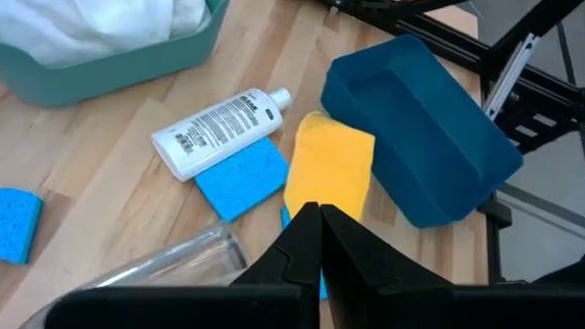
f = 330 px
**Question:** Need depth of pixel (6, 191) from the camera.
**Answer:** 30.7 cm

**Question:** Need depth of pixel (364, 325) from the camera.
**Answer:** 6.3 cm

**Question:** Need depth of pixel (148, 127) from the camera.
**Answer:** 39.5 cm

**Question:** Need depth of pixel (552, 257) from the camera.
**Answer:** 157.6 cm

**Question:** Need depth of pixel (363, 150) from the camera.
**Answer:** 39.4 cm

**Question:** Need depth of pixel (416, 15) from the camera.
**Answer:** 62.0 cm

**Question:** Depth to pixel (409, 118), please.
**Answer:** 52.8 cm

